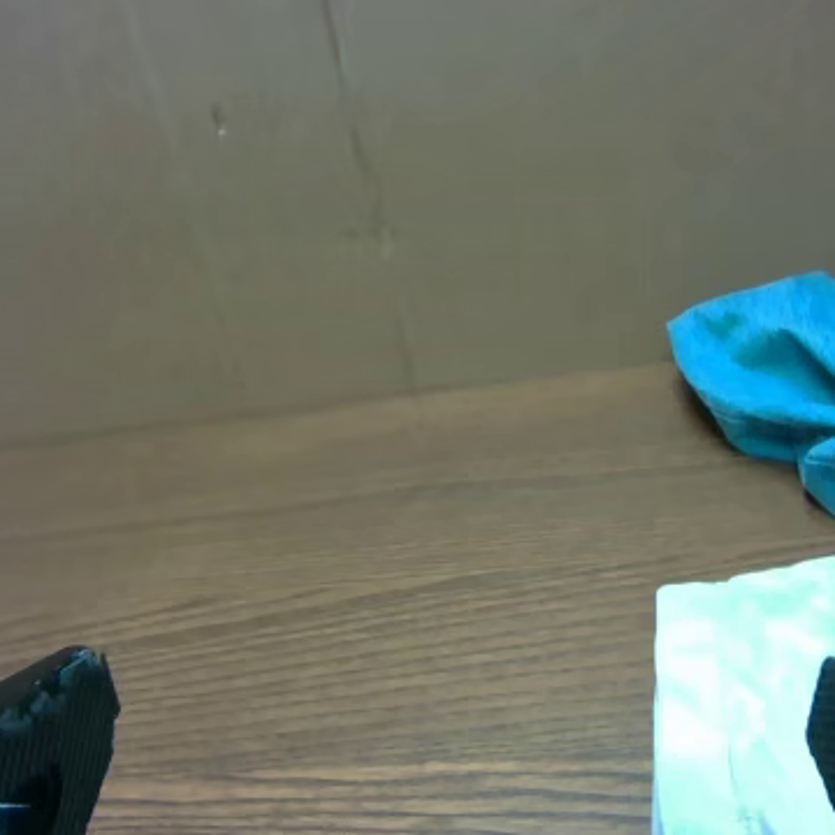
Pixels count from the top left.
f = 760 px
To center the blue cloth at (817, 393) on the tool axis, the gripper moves 8.1 in to the right and 3.9 in down.
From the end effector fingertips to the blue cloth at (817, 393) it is 16.0 in.
